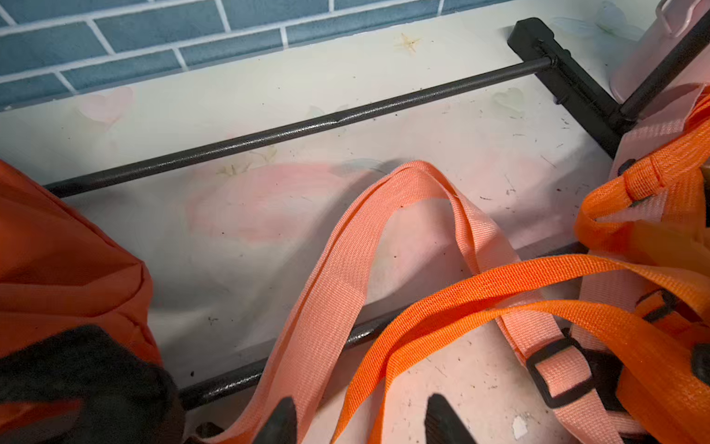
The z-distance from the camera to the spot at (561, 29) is 38.6 cm.
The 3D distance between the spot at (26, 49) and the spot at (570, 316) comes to 48.4 cm.
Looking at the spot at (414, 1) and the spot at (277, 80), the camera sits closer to the spot at (277, 80).
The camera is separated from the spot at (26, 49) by 29.0 cm.
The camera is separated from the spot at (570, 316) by 18.2 cm.
